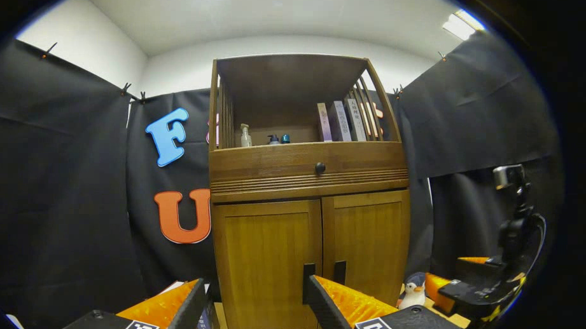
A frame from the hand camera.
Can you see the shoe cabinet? Yes
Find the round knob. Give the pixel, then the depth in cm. (320,167), 48.1 centimetres
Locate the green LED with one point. I can't find the green LED in this picture.
